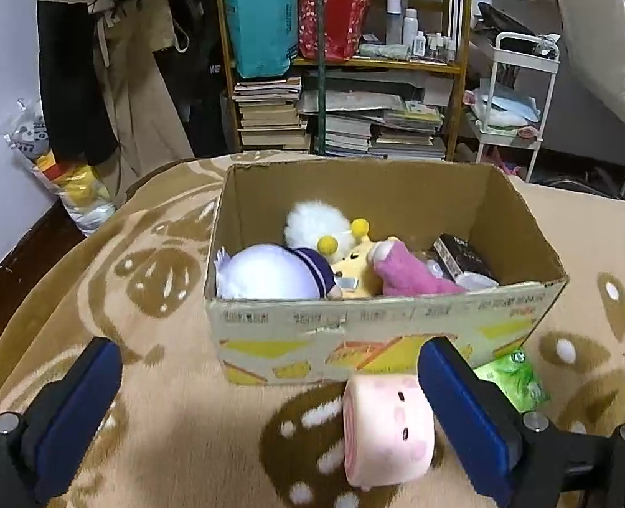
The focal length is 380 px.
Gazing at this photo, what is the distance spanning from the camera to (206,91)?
1.06 m

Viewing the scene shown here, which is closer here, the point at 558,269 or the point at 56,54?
the point at 558,269

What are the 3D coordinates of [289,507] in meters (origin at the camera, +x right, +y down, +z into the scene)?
(-0.011, 0.174, 0.222)

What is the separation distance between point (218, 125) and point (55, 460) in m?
1.18

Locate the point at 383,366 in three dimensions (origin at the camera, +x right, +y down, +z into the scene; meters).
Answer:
(0.054, 0.083, 0.274)

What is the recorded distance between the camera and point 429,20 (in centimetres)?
104.9

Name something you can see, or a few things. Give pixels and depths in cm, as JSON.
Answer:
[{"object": "yellow plush", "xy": [357, 267], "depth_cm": 31.8}, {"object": "white-and-purple round plush", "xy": [270, 273], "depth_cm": 23.2}, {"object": "patterned rug", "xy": [164, 500], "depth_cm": 21.7}, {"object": "white fluffy plush", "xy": [317, 226], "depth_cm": 31.3}, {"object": "cardboard box", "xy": [376, 326], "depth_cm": 23.1}, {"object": "pink plush roll", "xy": [388, 432], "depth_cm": 21.6}]

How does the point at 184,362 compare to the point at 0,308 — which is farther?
the point at 0,308

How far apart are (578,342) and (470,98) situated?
868mm

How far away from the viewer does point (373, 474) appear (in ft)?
0.69

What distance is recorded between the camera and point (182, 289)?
0.37 meters

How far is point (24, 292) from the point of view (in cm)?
96.0

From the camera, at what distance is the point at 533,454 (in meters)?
0.06

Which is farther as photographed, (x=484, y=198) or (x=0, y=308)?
(x=0, y=308)

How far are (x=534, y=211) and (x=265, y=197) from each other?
0.38 meters

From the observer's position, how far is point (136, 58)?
85.9cm

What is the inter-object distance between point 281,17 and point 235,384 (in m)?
0.91

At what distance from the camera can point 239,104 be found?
104.5 cm
